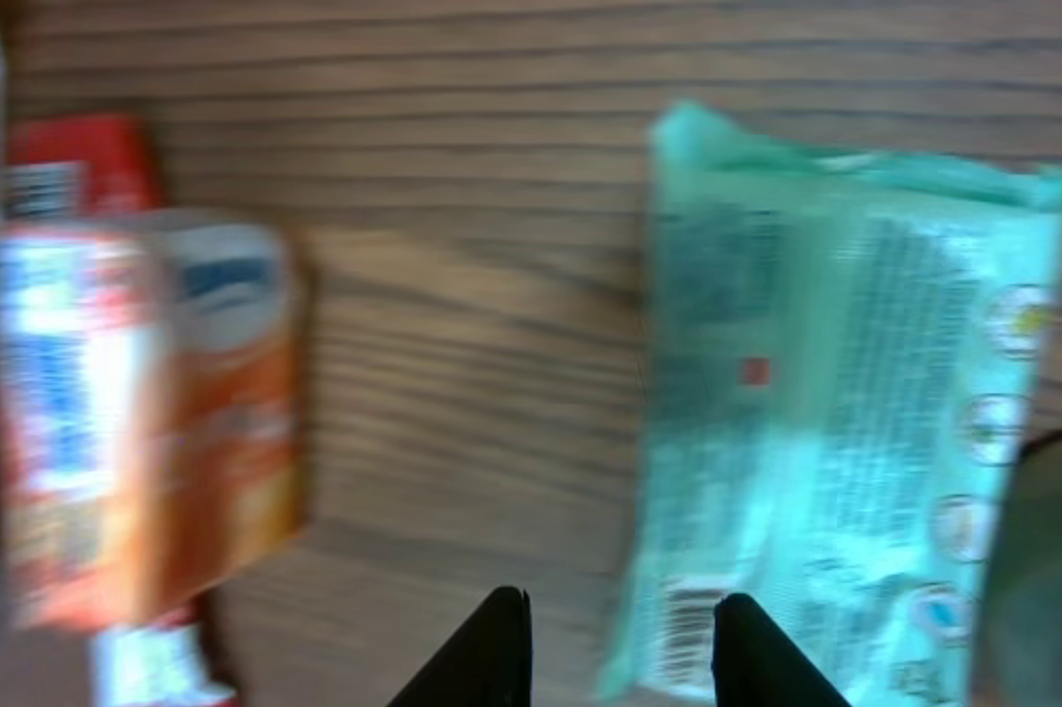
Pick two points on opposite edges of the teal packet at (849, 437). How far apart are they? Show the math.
Real size ≈ 6.5 cm
Edge pixels: (648, 402), (1008, 466)
Apparent size = √((1008 - 648)² + (466 - 402)²) = 366 px
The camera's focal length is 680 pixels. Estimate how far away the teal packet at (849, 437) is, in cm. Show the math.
Distance from the camera = focal length × real size / apparent size = 680 × 6.5 / 366 = 12.1 cm
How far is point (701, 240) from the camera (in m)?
0.126
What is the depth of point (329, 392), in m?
0.167
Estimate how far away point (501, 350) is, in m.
0.160
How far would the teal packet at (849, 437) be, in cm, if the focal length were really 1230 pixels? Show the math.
Distance from the camera = focal length × real size / apparent size = 1230 × 6.5 / 366 = 21.8 cm
